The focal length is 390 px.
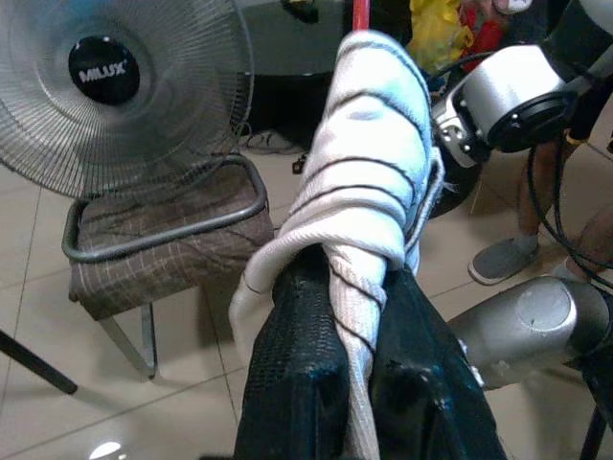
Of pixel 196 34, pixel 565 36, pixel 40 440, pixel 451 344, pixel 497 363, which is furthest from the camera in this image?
pixel 40 440

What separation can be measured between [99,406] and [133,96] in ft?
2.592

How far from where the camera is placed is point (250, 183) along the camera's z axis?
0.918 metres

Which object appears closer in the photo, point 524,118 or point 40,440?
point 524,118

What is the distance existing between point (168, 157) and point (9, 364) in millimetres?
799

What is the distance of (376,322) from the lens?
6.4 cm

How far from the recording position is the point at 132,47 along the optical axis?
60.3 cm

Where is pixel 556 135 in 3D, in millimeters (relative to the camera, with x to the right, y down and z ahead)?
(206, -83, 317)

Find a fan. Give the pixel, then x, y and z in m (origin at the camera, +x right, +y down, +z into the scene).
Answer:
(116, 86), at (-0.315, -0.243, 0.621)

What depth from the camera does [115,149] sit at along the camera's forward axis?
0.721 metres

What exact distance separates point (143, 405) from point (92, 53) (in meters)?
0.819

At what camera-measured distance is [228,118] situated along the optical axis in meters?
0.765

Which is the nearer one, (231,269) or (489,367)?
(489,367)

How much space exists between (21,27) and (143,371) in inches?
30.37

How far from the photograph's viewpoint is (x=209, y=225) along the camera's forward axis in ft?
2.644

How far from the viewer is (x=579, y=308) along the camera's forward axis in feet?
1.112

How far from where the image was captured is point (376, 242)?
0.070 metres

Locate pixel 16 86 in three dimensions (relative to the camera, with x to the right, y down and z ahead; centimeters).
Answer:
(-45.8, -23.4, 59.5)
